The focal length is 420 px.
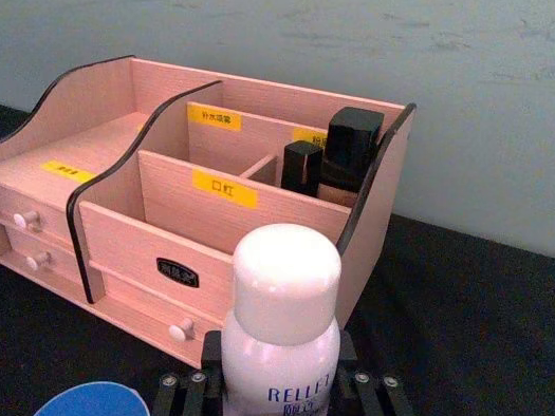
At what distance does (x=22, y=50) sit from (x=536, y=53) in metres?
0.651

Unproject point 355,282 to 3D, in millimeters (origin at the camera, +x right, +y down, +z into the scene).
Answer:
(53, 51, 288)

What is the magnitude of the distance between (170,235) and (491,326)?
0.242 metres

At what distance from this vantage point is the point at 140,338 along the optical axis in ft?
0.907

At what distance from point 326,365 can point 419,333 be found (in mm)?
192

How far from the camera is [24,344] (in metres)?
0.269

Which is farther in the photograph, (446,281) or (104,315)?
(446,281)

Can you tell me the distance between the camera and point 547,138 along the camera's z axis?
0.366 meters

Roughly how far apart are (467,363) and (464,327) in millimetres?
34

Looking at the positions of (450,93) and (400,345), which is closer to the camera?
(400,345)

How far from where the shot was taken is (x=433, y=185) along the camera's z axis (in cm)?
42.7

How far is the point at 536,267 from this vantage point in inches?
14.87

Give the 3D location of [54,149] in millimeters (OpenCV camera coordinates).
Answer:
(-186, -49, 337)

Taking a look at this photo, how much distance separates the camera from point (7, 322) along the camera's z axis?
0.930ft

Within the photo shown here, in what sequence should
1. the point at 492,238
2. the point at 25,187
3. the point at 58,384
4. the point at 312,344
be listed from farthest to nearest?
the point at 492,238 > the point at 25,187 > the point at 58,384 > the point at 312,344

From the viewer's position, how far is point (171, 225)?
12.16 inches

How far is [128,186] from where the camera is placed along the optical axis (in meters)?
0.293

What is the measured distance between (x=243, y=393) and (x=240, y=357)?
0.014 metres

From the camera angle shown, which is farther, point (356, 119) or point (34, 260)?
point (34, 260)

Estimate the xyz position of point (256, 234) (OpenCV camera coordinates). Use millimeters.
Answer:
(-7, 9, 132)

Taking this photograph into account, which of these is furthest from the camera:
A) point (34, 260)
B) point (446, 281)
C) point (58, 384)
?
point (446, 281)

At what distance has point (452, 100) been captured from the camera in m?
0.384

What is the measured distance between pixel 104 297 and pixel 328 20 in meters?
0.317
